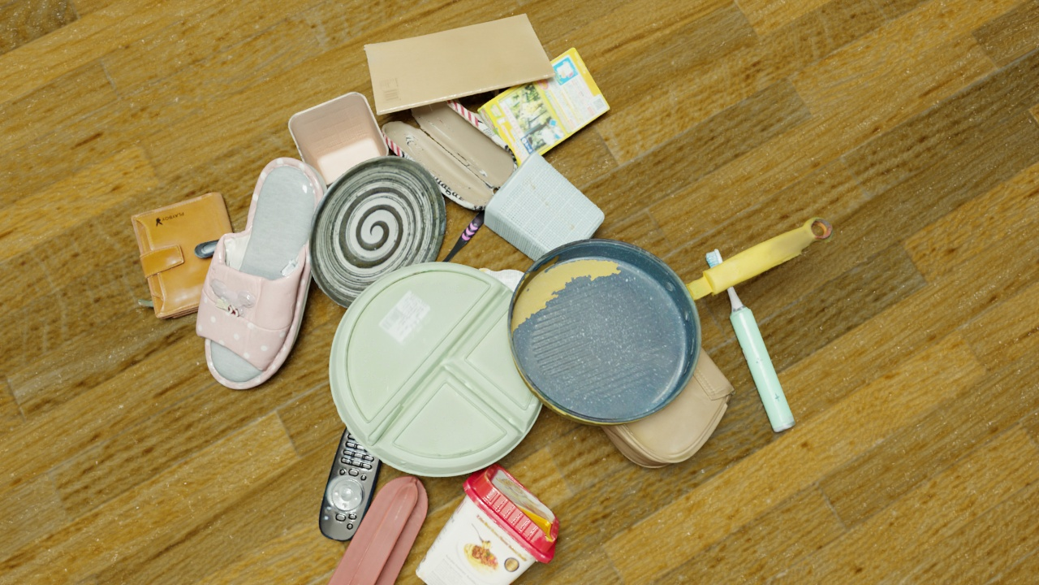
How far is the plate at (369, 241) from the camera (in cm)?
82.9
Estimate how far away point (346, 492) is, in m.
0.817
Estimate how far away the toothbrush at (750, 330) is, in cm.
87.2
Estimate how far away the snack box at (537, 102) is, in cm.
90.0
